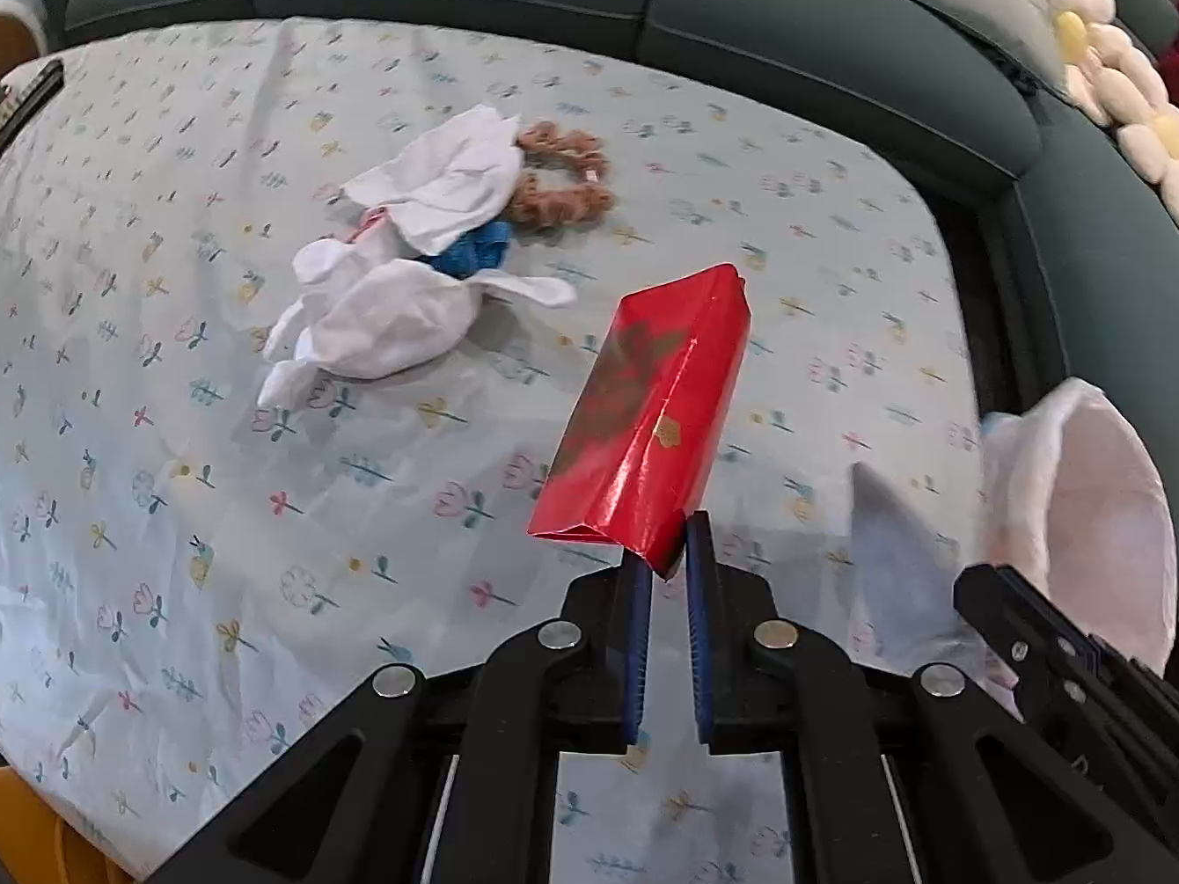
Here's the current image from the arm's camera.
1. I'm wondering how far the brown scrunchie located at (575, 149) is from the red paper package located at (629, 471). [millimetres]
About 241mm.
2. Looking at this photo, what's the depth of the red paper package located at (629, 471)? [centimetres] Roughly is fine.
About 11cm.
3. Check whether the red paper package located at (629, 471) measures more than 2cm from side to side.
Yes.
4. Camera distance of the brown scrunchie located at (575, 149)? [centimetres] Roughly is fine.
About 29cm.
